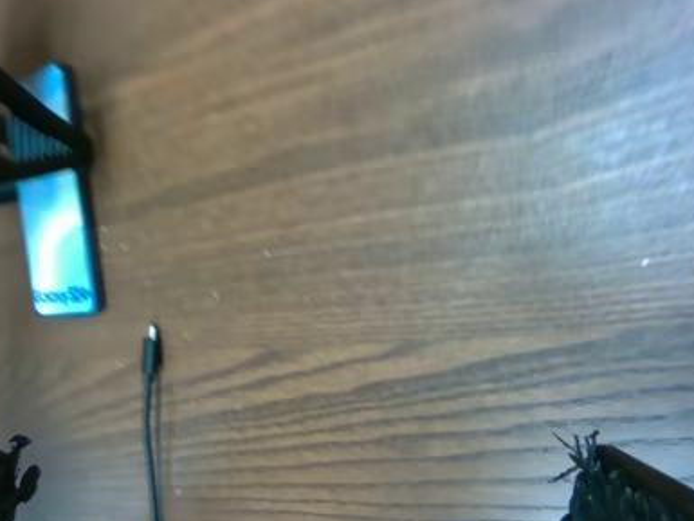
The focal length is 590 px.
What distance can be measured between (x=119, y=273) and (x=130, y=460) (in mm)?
121

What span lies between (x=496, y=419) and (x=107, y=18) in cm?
29.7

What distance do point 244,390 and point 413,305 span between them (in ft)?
0.360

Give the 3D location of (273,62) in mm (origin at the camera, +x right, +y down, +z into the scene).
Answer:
(-34, -91, 267)

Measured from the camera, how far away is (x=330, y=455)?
0.899 ft

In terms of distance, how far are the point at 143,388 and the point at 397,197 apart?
193 mm

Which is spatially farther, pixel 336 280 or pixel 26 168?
pixel 26 168

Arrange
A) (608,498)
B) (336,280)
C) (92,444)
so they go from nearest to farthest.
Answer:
(608,498) → (336,280) → (92,444)

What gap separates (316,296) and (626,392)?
0.129 metres

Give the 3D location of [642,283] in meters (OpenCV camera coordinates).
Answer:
(0.095, 0.008, 0.198)

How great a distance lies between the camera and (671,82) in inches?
7.36

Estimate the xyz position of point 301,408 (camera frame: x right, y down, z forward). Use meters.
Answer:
(-0.022, 0.071, 0.281)

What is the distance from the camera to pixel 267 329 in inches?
11.29

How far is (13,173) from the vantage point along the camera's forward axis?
0.947 feet

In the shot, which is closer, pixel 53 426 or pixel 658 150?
pixel 658 150

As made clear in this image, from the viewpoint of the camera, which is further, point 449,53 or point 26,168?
point 26,168

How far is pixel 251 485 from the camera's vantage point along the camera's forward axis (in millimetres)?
305

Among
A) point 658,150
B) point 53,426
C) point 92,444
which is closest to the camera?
point 658,150

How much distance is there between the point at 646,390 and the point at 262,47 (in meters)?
0.210

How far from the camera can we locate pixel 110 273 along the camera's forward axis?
0.351 meters

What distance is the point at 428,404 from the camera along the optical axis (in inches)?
9.60

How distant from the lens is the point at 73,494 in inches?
15.95

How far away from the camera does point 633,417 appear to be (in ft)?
0.668
